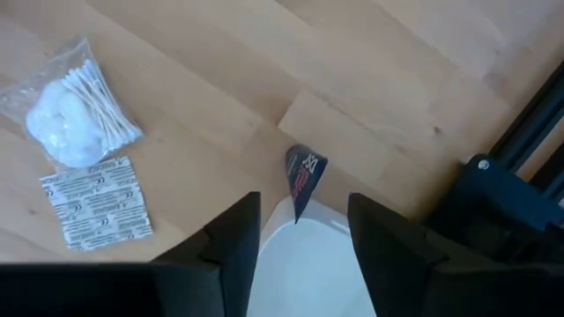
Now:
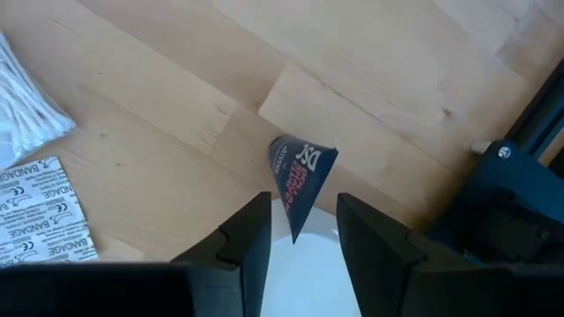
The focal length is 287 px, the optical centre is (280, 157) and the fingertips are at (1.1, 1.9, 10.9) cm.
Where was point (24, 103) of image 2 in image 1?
[111, 117]
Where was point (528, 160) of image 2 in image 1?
[506, 172]
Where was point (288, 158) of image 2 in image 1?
[297, 164]
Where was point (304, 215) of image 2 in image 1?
[303, 205]
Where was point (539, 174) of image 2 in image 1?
[516, 186]
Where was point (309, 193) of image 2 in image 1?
[308, 189]
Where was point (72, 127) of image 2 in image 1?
[140, 134]
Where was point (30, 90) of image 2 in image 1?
[115, 108]
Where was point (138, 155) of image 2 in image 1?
[185, 156]
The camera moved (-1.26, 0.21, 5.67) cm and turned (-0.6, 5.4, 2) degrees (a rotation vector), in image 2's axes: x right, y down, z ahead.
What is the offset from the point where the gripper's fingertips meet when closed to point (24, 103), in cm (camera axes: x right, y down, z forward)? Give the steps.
Match in image 1: (111, 117)
Lens distortion: small
With the camera's turn undone = (111, 117) rotated by (0.6, -5.4, -2) degrees = (71, 118)
Disparity in x = 71 - 24 = 47 px
Pixels from centre = 71 - 280 = -209 px
Depth = (focal length · move right - pixels from centre · move ahead) / disparity = (287 · (-1.26) - (-209) · 5.67) / 47 = (-361.62 - (-1185.03)) / 47 = 823.41 / 47 = 17.5 cm
Right of the camera ≈ -15.8 cm
Down from the camera ≈ -3.4 cm
From the fingertips = (right, down, depth) - fingertips = (-15.8, -3.4, 17.5) - (1.1, 1.9, 10.9) = (-16.9, -5.3, 6.6) cm
Between the fingers? no
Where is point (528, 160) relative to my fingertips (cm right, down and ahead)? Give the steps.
Match in image 1: (506, 172)
Lens distortion: small
With the camera's turn undone = (506, 172) rotated by (0.6, -5.4, -2) degrees = (465, 161)
Disparity in x = 465 - 528 = -63 px
Pixels from centre = 465 - 280 = 185 px
Depth = (focal length · move right - pixels from centre · move ahead) / disparity = (287 · (-1.26) - 185 · 5.67) / (-63) = (-361.62 - 1048.95) / (-63) = -1410.57 / (-63) = 22.4 cm
Right of the camera ≈ 19.6 cm
Down from the camera ≈ 0.3 cm
From the fingertips = (right, down, depth) - fingertips = (19.6, 0.3, 22.4) - (1.1, 1.9, 10.9) = (18.5, -1.6, 11.5) cm
Between the fingers? no
